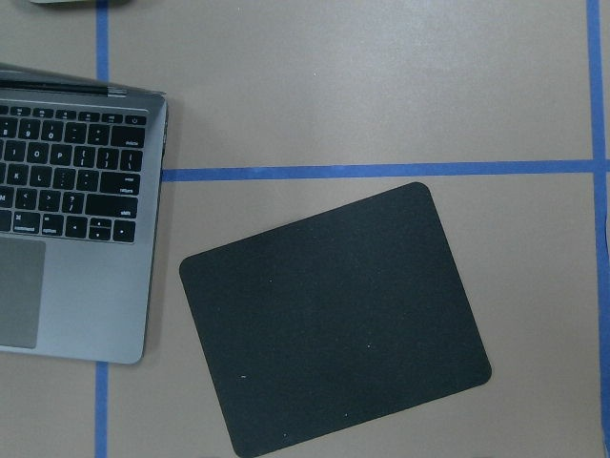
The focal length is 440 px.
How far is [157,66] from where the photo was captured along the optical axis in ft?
1.166

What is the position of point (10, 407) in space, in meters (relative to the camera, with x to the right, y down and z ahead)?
(-0.236, 0.144, 0.349)

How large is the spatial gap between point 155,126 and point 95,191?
0.069 metres

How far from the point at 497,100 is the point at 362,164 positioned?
0.116 metres

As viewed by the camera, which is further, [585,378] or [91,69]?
[91,69]

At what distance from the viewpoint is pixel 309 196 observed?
34.7 cm

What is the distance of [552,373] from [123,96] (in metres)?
0.396

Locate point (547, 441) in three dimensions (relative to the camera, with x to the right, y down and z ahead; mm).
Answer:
(184, 162, 332)

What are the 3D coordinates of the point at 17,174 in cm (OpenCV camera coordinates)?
(-22.9, -4.2, 34.8)

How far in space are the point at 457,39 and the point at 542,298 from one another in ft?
0.695

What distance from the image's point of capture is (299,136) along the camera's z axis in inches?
13.74

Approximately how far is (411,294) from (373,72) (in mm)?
177

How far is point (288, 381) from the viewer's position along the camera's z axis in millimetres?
341

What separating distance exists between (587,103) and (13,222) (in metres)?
0.460

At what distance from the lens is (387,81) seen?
0.348m

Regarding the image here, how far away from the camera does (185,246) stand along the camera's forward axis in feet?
1.145

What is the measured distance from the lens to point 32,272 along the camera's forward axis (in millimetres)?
346

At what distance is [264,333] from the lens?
1.126 ft

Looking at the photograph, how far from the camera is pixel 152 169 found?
1.131 ft
